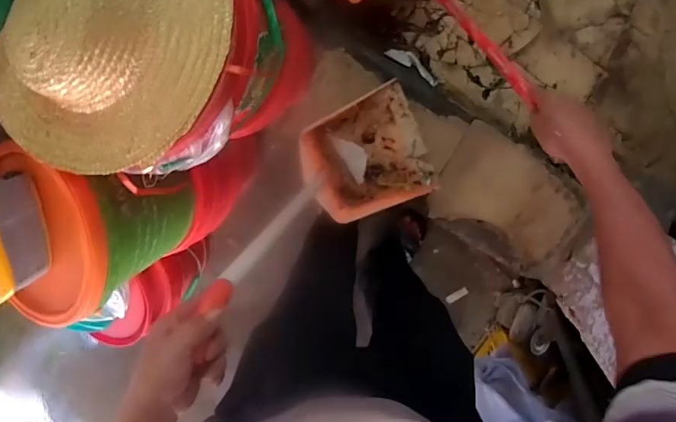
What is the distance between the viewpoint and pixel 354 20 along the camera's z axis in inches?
43.65

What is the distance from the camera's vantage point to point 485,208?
112.7 cm

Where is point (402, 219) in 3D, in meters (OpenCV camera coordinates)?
(0.176, 0.024, 1.278)

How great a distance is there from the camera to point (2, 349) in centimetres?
165.7

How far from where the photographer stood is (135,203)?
69.8 centimetres

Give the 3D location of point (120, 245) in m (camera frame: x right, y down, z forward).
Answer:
(-0.320, 0.053, 0.639)

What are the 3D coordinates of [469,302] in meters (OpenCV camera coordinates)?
(0.400, 0.275, 1.361)

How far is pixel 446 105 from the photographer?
1068 millimetres

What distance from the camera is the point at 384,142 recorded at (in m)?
1.051

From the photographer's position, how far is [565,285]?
1.038 metres

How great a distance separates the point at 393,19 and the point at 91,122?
863mm

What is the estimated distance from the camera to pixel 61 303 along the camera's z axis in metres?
0.645

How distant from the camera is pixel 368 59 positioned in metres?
1.082

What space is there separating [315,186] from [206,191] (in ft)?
0.717
